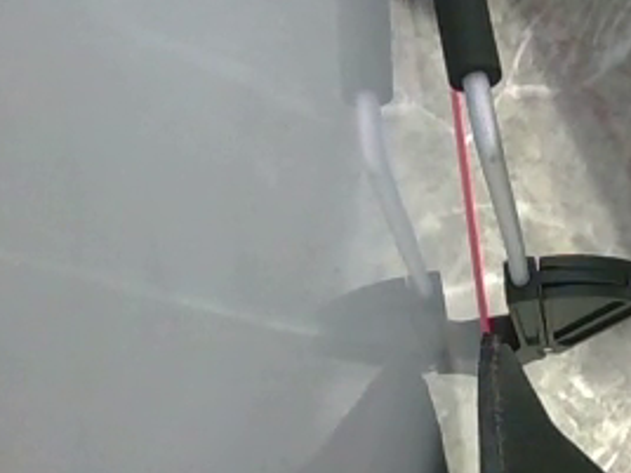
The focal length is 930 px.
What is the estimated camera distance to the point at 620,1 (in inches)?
11.40

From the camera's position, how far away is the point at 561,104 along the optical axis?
31.8 centimetres

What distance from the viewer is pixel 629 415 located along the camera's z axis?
295 mm

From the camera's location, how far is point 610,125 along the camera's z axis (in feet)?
0.973

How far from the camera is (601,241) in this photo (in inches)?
11.96

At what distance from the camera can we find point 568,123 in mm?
315

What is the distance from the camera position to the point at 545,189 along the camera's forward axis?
1.072ft
